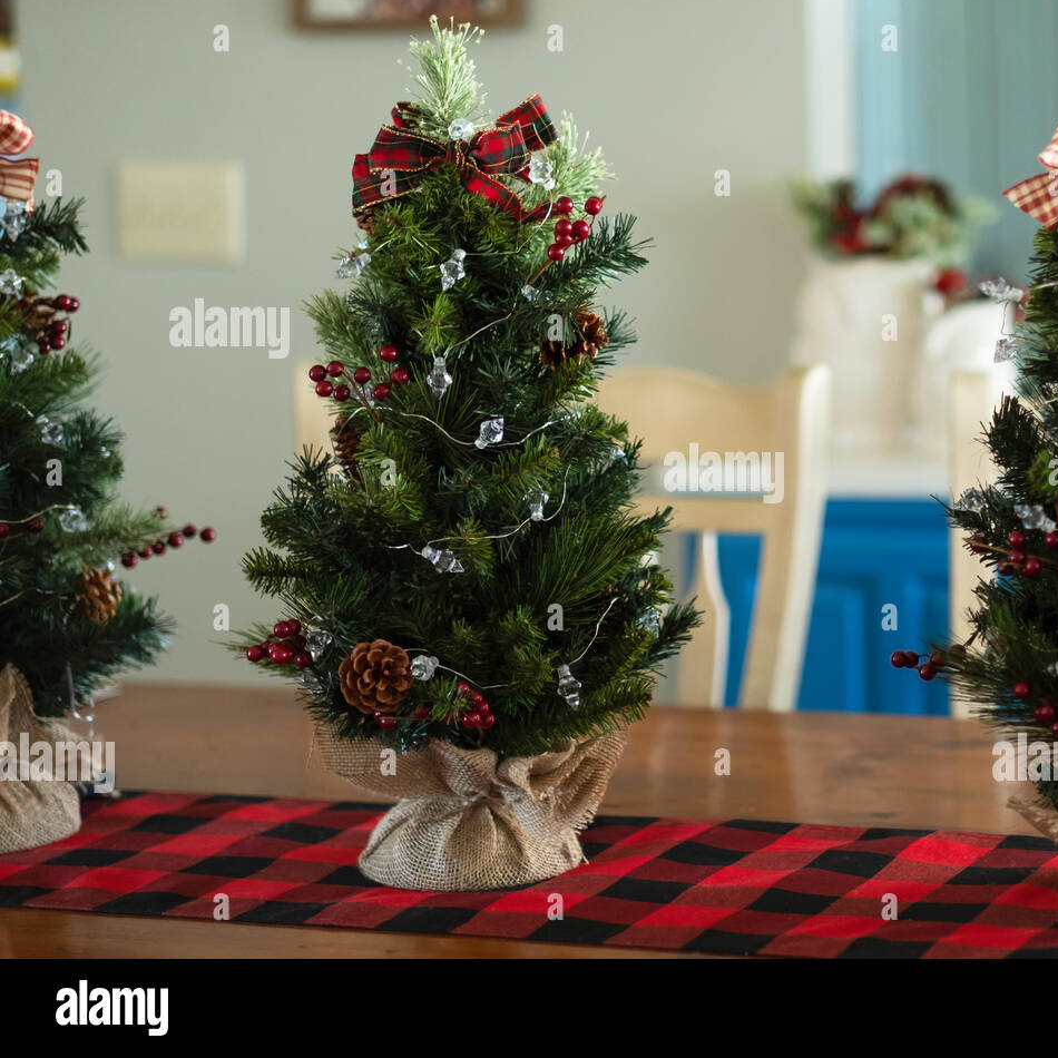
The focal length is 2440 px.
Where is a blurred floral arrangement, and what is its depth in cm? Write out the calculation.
Location: (898, 225)
Edges: (794, 201), (973, 243)
Apparent size = sqrt((973 - 794)**2 + (243 - 201)**2) = 184 px
Real size ~ 26.8 cm
Depth = focal length * real size / apparent size = 2440 * 26.8 / 184 = 355.4 cm
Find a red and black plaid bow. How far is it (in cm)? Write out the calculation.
Location: (467, 156)
Edges: (352, 175), (556, 137)
Apparent size = sqrt((556 - 352)**2 + (175 - 137)**2) = 208 px
Real size ~ 13.6 cm
Depth = focal length * real size / apparent size = 2440 * 13.6 / 208 = 159.5 cm
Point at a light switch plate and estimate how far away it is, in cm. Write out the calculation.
Location: (179, 211)
Edges: (116, 205), (244, 215)
Apparent size = sqrt((244 - 116)**2 + (215 - 205)**2) = 128 px
Real size ~ 19.5 cm
Depth = focal length * real size / apparent size = 2440 * 19.5 / 128 = 371.7 cm
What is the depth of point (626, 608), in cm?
163.3
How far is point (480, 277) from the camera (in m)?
1.589
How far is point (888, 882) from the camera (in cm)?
162.1
